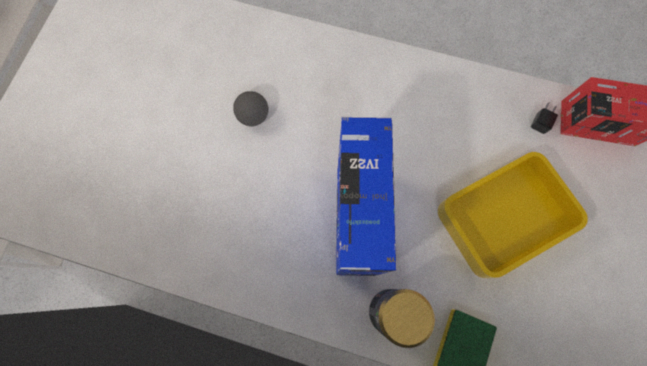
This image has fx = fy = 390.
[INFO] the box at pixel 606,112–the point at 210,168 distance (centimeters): 61
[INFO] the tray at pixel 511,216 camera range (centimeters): 60
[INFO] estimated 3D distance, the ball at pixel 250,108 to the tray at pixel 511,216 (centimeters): 44
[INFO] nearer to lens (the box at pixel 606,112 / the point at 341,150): point at 341,150
